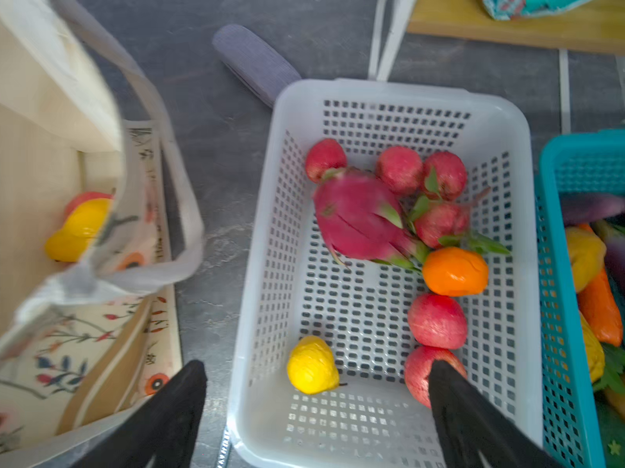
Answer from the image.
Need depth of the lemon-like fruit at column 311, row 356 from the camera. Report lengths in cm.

28.3 centimetres

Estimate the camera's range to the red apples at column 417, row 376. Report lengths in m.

0.276 metres

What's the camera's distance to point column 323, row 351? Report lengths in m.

0.289 metres

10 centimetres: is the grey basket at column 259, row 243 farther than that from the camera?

yes

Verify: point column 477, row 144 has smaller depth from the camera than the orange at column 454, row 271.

no

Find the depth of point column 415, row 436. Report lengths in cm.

26.1 centimetres

